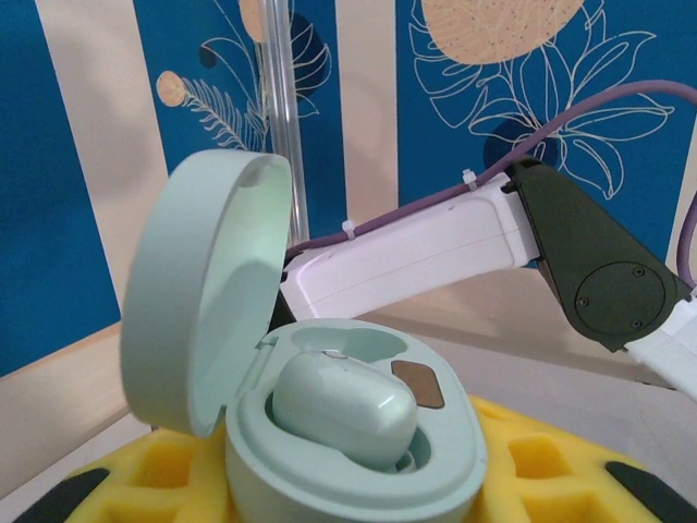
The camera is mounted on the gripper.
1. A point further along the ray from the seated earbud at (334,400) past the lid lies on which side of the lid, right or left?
left
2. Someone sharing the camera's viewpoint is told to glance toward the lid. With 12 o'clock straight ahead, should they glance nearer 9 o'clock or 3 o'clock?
9 o'clock
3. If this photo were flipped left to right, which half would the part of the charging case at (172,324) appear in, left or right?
right
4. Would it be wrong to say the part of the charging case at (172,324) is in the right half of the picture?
yes
